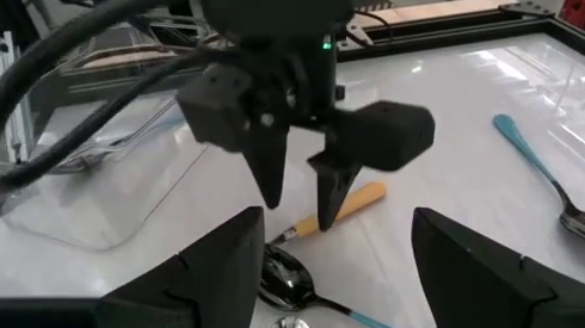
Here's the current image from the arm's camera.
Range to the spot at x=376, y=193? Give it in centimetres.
34.1 cm
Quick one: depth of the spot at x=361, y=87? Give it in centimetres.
49.6 cm
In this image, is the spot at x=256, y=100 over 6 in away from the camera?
Yes
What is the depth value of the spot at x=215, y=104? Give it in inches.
8.0 in
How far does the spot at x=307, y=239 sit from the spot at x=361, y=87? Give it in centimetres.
25.0 cm
